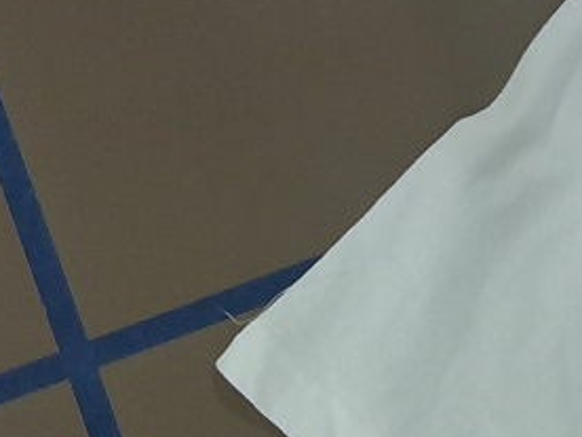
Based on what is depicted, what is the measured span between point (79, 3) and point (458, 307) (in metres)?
0.175

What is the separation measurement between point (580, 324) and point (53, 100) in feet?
0.666

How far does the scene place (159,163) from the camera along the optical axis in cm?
35.5

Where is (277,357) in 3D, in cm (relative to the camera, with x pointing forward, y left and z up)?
(33.6, 0.5, -4.8)

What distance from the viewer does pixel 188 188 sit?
0.353m

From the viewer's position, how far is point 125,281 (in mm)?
345

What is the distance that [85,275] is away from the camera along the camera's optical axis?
346mm

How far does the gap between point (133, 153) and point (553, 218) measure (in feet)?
0.497

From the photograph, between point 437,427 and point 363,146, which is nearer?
point 437,427

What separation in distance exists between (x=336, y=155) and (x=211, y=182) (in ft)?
0.149

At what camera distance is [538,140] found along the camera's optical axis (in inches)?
13.91

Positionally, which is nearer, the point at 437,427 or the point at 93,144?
the point at 437,427

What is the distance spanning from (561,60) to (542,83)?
0.012 m

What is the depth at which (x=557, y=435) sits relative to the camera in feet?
1.079

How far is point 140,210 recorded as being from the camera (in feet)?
1.152

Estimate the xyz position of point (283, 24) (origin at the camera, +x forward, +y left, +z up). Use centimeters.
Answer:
(36.6, 0.2, 7.1)

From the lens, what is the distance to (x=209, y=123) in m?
0.358

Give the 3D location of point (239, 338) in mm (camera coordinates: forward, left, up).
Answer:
(338, 18, -41)

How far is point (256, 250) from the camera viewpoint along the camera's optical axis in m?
0.347

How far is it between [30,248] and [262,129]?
0.090m
